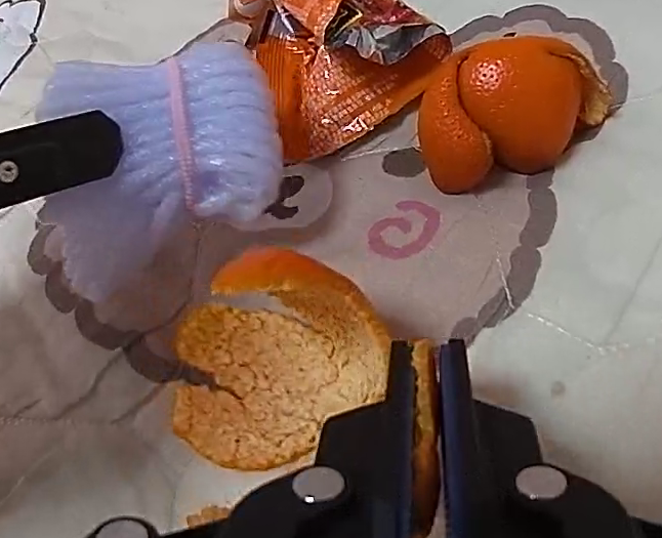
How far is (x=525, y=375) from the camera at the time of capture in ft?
0.490

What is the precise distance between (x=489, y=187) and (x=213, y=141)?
0.086m

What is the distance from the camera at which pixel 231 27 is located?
1.018ft

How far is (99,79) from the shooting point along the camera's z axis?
0.173 m

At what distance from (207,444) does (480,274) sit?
3.43 inches

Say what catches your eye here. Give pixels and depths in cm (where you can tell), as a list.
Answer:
- flat orange peel (271,375): 13.4 cm
- net (178,139)

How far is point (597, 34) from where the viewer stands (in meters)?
0.217

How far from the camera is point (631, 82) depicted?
199mm

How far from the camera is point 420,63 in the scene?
21.7 centimetres

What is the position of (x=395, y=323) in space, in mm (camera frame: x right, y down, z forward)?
(17, 15, 172)

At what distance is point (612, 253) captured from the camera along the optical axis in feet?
0.532

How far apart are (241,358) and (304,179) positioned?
0.099 meters

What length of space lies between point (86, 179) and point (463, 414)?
0.119 meters

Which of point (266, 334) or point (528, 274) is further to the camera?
point (528, 274)

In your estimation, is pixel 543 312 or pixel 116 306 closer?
pixel 543 312

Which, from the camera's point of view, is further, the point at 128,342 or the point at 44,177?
the point at 128,342

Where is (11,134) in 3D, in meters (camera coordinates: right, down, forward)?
(-0.083, -0.032, 0.144)

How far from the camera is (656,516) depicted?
0.377ft
